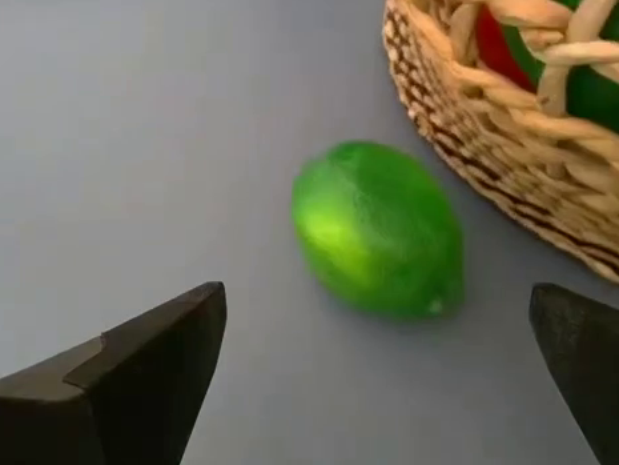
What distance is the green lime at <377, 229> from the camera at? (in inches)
4.9
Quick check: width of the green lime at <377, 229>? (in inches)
2.0
